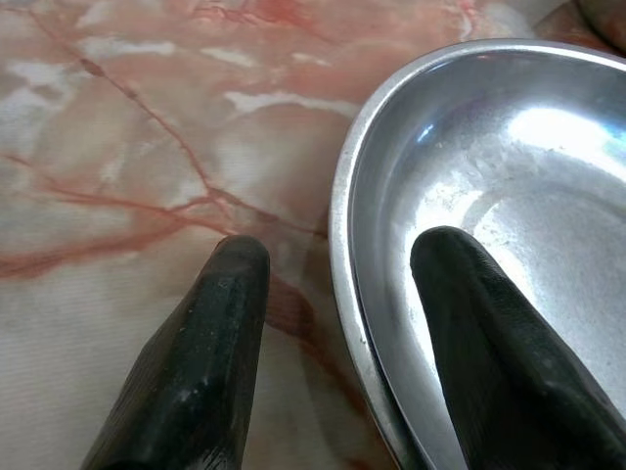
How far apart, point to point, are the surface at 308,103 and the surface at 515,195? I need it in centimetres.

Approximately 9.1 centimetres.

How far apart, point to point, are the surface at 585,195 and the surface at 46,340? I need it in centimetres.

Approximately 19.1 centimetres.

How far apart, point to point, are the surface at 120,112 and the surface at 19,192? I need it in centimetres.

Approximately 4.5 centimetres.

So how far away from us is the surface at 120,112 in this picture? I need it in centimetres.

Approximately 14.6 centimetres.

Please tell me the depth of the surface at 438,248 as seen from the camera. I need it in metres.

Approximately 0.090 metres.

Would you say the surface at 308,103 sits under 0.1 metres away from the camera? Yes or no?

No.

